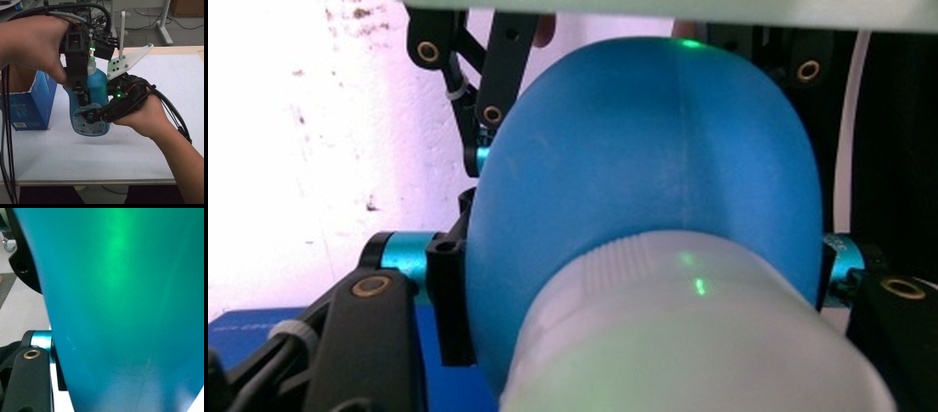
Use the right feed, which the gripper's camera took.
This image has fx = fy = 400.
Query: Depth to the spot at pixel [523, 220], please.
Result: 8.2 cm
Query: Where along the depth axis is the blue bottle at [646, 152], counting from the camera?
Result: 7.8 cm
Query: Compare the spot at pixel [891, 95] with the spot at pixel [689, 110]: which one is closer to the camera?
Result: the spot at pixel [689, 110]
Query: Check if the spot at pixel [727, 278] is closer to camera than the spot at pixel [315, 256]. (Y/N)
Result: Y
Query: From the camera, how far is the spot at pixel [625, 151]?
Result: 7.8 cm
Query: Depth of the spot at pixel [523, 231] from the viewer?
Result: 8.2 cm
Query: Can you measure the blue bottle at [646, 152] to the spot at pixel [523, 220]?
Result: 2.8 cm
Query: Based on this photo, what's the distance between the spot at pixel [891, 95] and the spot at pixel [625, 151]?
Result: 36.5 cm
